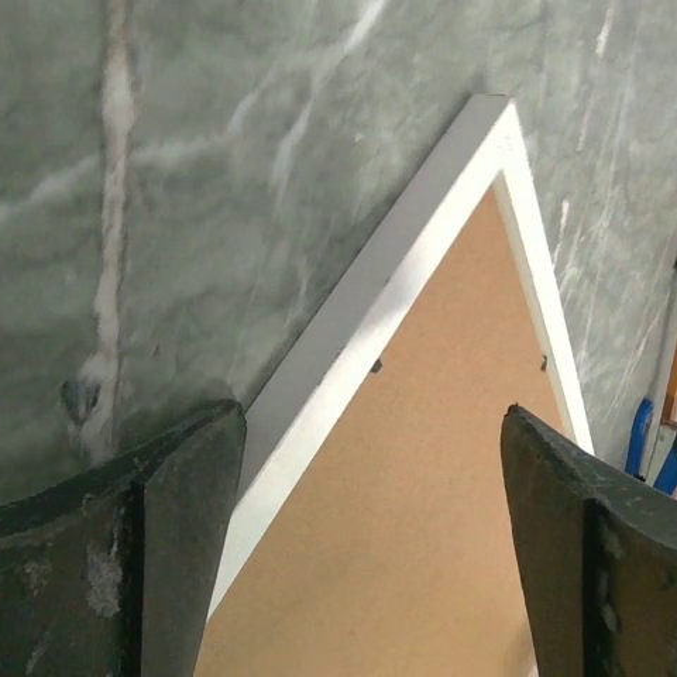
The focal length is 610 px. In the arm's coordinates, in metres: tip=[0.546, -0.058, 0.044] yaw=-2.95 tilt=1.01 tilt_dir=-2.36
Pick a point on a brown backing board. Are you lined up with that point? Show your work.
Brown backing board: pixel (375, 586)
Where the gripper would land if lowered vertically: (318, 394)
Error right in the image: about 0.033 m
Error up in the image: about -0.095 m
Image right, in the arm's axes = (cos(yaw), sin(yaw)) = (cos(-2.95), sin(-2.95)) = (-0.982, -0.190)
Image up, in the arm's axes = (-sin(yaw), cos(yaw)) = (0.190, -0.982)
Move = error right * image right + error up * image up = 0.033 * (-0.982, -0.190) + (-0.095) * (0.190, -0.982) = (-0.050, 0.087) m
Target = tip + move = (0.546, -0.058) + (-0.050, 0.087) = (0.496, 0.029) m
Distance to move = sqrt((-0.050)^2 + 0.087^2) = 0.100 m
Lined up (within 0.02 m)? 0.100 >= 0.02, so no
